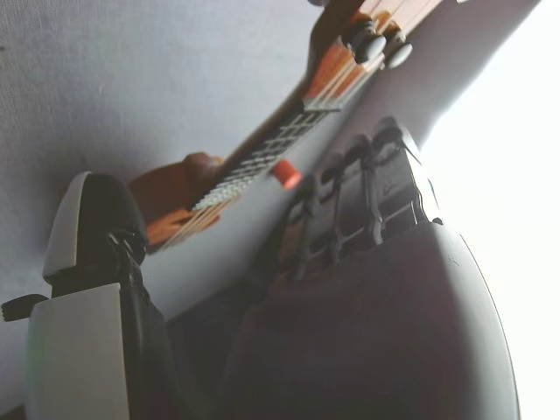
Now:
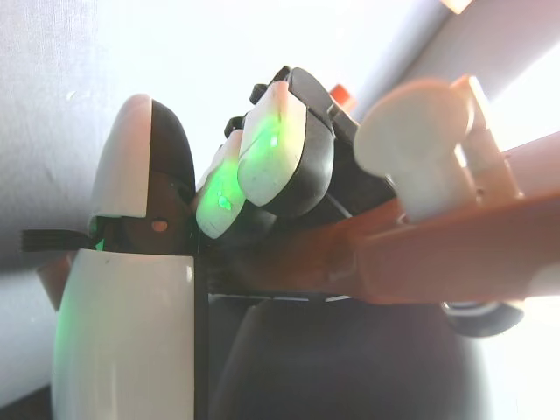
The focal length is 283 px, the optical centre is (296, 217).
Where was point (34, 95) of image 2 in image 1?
[74, 91]
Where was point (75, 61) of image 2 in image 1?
[106, 60]
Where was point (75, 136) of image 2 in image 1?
[106, 126]
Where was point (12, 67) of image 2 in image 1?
[58, 68]
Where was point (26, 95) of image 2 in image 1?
[68, 92]
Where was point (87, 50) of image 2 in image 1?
[115, 50]
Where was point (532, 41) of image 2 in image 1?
[505, 13]
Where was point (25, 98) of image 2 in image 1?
[67, 94]
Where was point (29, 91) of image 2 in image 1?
[70, 88]
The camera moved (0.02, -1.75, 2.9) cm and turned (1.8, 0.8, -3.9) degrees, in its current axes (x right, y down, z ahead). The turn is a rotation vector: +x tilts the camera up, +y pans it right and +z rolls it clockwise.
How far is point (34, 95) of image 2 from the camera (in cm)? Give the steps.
Same point in image 1: (74, 91)
Lens distortion: too large to triangulate
Depth by eye ≈ 13.0 cm
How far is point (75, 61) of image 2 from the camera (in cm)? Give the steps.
Same point in image 1: (106, 60)
Lens distortion: small
Corrected for the turn = (106, 60) rotated by (-1.8, -0.8, 3.9) degrees = (114, 58)
Shift in x = 114 − 75 = 39 px
Pixels from centre = 114 − 296 = -182 px
Depth = (focal length × move right − pixels from centre × move ahead) ÷ shift = (283 × 0.02 − (-182) × 2.9) ÷ 39 = (5.66 − (-527.8)) ÷ 39 = 533.46 ÷ 39 = 13.7 cm
